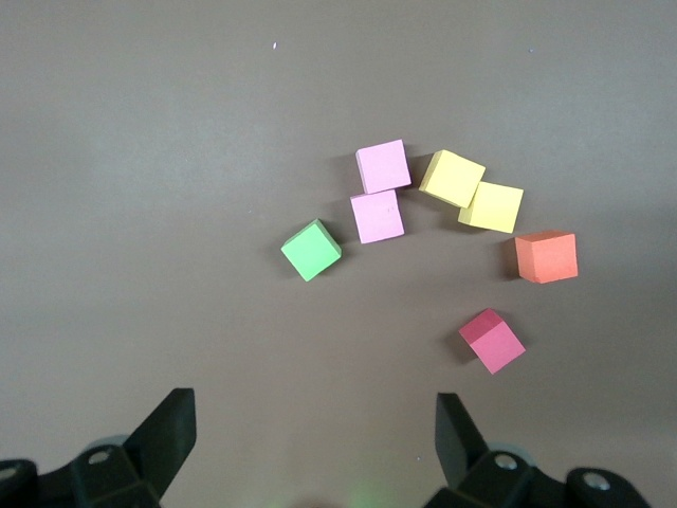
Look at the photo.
Q: What is the forward (approach-axis) distance from the jaw tips to the light pink block @ x=384, y=169?
A. 39.7cm B. 27.6cm C. 57.0cm D. 19.2cm
A: A.
Q: Sideways move to line up with the yellow block @ x=452, y=177, please.
A. 15.7cm to the right B. 15.7cm to the left
A: A.
Q: What is the two-direction offset between the gripper axis and the green block @ x=311, y=249?
A. 3.2cm to the left / 3.9cm up B. 3.2cm to the right / 3.9cm down C. 3.2cm to the right / 3.9cm up D. 3.2cm to the left / 3.9cm down
A: A.
Q: left or right for the light pink block @ x=384, y=169
A. right B. left
A: A.
